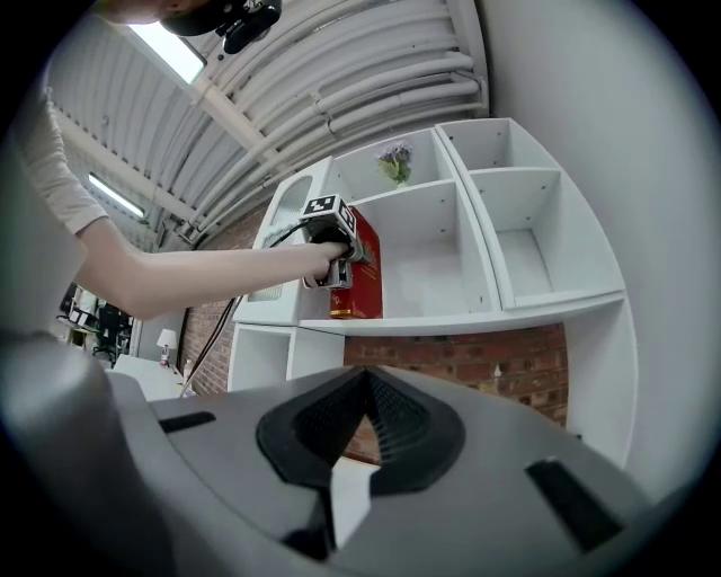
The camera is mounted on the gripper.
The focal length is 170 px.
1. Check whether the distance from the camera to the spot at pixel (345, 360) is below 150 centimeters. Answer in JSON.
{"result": true}
